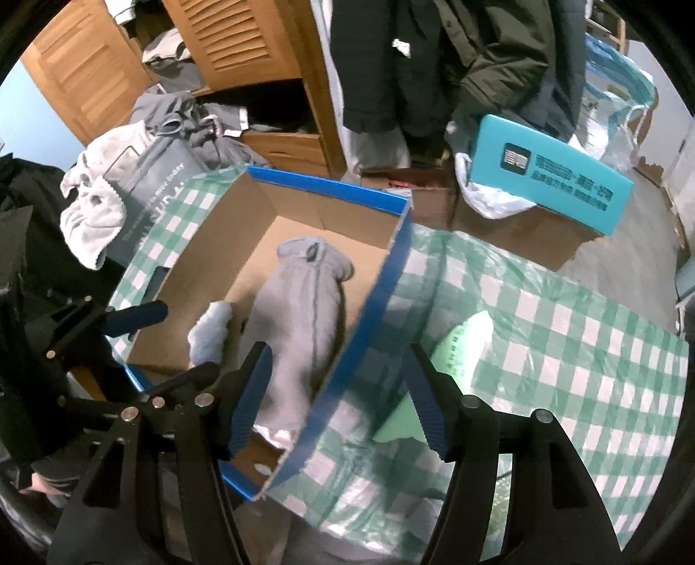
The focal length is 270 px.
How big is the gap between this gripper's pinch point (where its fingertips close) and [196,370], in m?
0.09

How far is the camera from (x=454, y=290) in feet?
0.97

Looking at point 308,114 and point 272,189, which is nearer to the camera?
point 272,189

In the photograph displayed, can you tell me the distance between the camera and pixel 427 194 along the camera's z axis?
64.4 centimetres

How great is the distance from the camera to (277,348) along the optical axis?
23.9 centimetres

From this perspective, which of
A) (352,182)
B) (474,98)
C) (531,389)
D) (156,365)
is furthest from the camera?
(352,182)

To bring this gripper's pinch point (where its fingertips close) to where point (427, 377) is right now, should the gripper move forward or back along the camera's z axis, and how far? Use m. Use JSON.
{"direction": "back", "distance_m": 0.041}

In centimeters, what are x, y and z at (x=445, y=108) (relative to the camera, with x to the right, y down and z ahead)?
(21.9, -34.7, 42.3)

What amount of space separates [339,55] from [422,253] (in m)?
0.42

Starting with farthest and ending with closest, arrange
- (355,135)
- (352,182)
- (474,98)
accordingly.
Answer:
(352,182)
(355,135)
(474,98)

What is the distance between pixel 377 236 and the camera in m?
0.33

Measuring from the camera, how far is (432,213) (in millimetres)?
690

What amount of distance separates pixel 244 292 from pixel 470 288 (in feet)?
1.00

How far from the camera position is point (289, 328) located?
251mm

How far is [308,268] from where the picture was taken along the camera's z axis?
0.957 ft

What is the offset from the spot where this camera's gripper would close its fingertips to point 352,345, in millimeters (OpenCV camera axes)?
(12, 16, 86)

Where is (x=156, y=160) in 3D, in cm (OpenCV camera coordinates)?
(-41.2, -27.6, 46.6)

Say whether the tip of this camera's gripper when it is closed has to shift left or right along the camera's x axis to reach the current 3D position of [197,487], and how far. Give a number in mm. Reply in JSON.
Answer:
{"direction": "left", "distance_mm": 33}

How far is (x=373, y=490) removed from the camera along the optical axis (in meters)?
0.22

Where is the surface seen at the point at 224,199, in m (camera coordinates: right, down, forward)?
(-0.144, -0.105, 0.314)

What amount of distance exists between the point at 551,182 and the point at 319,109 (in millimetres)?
615

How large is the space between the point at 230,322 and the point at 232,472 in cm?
21.7

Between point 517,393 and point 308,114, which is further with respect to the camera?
point 308,114

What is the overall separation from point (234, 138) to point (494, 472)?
1093 mm

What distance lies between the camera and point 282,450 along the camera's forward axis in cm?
26.7

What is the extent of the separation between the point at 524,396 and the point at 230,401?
1.053 feet
